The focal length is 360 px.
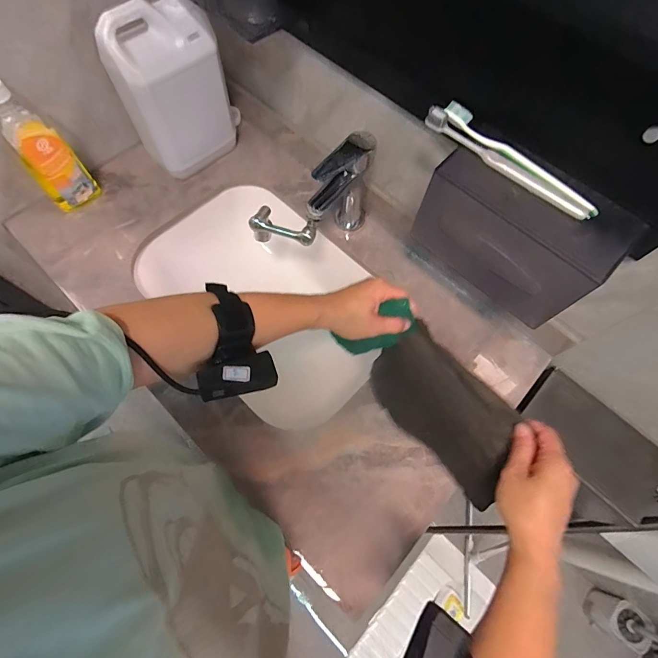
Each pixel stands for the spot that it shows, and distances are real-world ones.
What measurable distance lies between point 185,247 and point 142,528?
0.544 m

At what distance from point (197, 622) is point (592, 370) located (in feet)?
1.915

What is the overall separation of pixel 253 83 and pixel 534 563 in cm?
78.0

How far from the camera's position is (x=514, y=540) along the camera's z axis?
1.011 feet

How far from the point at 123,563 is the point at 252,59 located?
0.709 m

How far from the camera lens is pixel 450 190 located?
0.373 meters

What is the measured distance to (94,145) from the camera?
620 mm

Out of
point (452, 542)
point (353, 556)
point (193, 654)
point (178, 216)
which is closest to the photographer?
point (193, 654)

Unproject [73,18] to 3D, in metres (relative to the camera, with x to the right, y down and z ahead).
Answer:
(-0.359, -0.436, 0.503)

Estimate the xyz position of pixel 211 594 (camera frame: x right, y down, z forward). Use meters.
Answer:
(-0.077, 0.175, 0.237)

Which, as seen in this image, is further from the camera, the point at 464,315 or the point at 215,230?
the point at 215,230

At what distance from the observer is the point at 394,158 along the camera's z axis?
0.540 m

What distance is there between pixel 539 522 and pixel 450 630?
0.116 m

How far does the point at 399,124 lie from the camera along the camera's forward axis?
500mm

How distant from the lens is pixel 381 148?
1.761 ft

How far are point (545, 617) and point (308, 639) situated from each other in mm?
1121

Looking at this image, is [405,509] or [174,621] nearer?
[174,621]

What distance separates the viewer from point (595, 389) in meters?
0.549

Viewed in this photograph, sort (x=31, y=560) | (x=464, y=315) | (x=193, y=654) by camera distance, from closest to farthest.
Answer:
(x=31, y=560), (x=193, y=654), (x=464, y=315)

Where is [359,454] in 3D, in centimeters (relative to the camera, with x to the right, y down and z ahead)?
(4.2, 17.1, 48.5)

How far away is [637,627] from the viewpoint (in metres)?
0.983

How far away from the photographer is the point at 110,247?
0.600 metres

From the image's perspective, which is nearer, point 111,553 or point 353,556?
point 111,553
